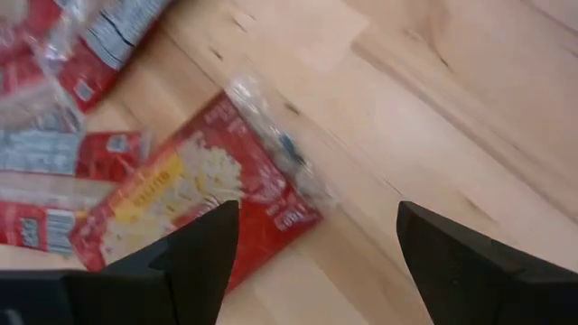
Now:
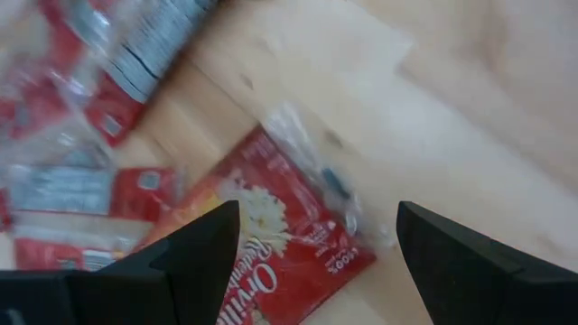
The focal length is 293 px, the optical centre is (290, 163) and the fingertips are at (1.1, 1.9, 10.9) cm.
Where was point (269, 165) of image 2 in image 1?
[229, 128]
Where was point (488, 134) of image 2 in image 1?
[423, 104]
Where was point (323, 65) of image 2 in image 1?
[286, 41]
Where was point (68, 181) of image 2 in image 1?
[37, 143]
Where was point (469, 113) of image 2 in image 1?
[410, 85]
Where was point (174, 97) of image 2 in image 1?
[147, 65]
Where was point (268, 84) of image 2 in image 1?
[236, 56]
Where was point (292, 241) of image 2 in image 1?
[245, 199]
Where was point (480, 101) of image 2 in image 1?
[420, 75]
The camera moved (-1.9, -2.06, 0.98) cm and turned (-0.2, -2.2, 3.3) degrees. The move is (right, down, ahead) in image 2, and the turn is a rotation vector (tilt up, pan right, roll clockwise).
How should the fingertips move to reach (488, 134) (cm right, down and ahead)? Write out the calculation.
Match in image 1: (423, 104)
Lens distortion: small
Without the rotation = (423, 104) rotated by (0.2, 2.2, -3.3) degrees = (433, 94)
Shift in x = 433 - 488 = -55 px
Pixels from centre = 433 - 290 = 143 px
Depth = (focal length * move right - pixels from centre * move ahead) / shift = (293 * (-1.9) - 143 * 0.98) / (-55) = (-556.7 - 140.14) / (-55) = -696.84 / (-55) = 12.7 cm
Right of the camera = (x - centre x) * depth / focal length = (488 - 290) * 12.7 / 293 = 8.6 cm
Down from the camera = (y - centre y) * depth / focal length = (134 - 163) * 12.7 / 293 = -1.3 cm
Offset = (right, down, depth) - fingertips = (8.6, -1.3, 12.7) - (1.1, 1.9, 10.9) = (7.5, -3.2, 1.8) cm
Would the fingertips close on that exact spot? no
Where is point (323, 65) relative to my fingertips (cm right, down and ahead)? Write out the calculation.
Match in image 1: (286, 41)
Lens distortion: small
Without the rotation = (286, 41) rotated by (0.2, 2.2, -3.3) degrees = (290, 40)
Shift in x = 290 - 323 = -33 px
Pixels from centre = 290 - 290 = 0 px
Depth = (focal length * move right - pixels from centre * move ahead) / shift = (293 * (-1.9) - 0 * 0.98) / (-33) = (-556.7 - 0) / (-33) = -556.7 / (-33) = 16.9 cm
Right of the camera = (x - centre x) * depth / focal length = (323 - 290) * 16.9 / 293 = 1.9 cm
Down from the camera = (y - centre y) * depth / focal length = (65 - 163) * 16.9 / 293 = -5.7 cm
Offset = (right, down, depth) - fingertips = (1.9, -5.7, 16.9) - (1.1, 1.9, 10.9) = (0.8, -7.6, 6.0) cm
Would the fingertips close on that exact spot? no
